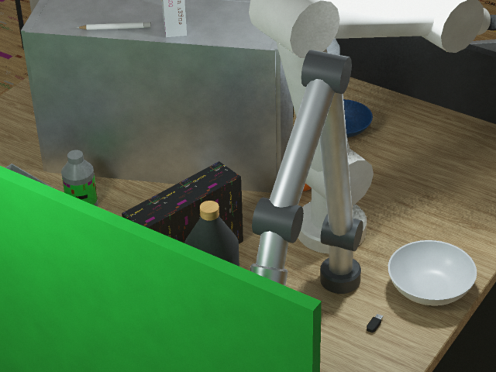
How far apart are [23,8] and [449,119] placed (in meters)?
2.585

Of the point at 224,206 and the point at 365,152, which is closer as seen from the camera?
the point at 224,206

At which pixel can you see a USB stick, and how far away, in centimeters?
(374, 323), 214.1 centimeters

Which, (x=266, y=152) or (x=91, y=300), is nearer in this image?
(x=91, y=300)

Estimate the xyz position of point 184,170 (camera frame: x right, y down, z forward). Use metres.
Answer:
(-0.128, -0.030, 2.453)

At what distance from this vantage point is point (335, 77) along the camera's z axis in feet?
5.939

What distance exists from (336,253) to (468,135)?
1.846 ft

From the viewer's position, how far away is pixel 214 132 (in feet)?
7.806

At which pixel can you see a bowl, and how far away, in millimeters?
(432, 272), 2248 millimeters

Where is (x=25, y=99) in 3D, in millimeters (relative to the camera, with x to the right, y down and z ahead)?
(-496, -193, 2730)

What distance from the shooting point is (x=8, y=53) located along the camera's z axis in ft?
14.867

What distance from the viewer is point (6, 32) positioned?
4.644 metres

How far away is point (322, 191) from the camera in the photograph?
2214 millimetres

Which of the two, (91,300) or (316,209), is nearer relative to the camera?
(91,300)

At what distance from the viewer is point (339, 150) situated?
1.959 m

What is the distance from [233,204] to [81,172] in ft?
1.032

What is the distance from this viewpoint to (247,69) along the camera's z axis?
7.462ft

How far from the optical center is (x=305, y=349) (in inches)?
61.12

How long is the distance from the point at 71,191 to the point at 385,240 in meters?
0.613
